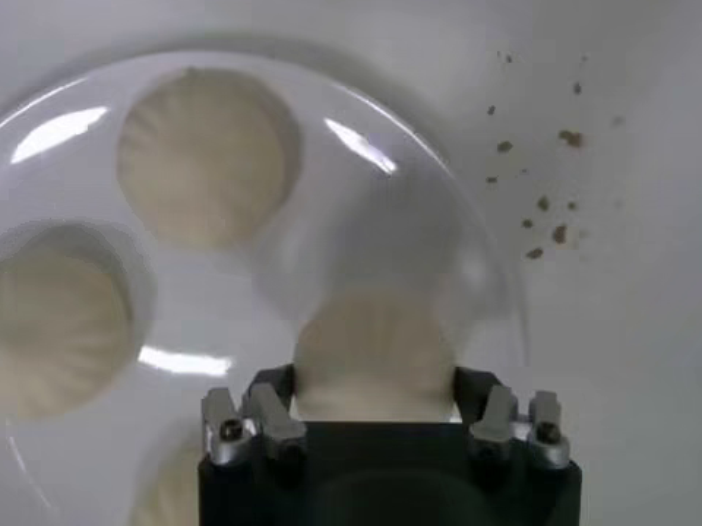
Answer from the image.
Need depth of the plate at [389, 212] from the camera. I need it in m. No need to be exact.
Around 0.28 m.
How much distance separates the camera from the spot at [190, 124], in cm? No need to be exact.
The camera is 26 cm from the spot at [190, 124].
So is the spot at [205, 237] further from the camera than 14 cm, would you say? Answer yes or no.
yes
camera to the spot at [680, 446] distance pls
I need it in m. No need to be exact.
It's 0.31 m away.
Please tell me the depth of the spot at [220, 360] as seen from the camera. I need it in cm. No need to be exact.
Somewhere near 28 cm.
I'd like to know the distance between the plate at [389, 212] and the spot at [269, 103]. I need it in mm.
I'd say 91 mm.
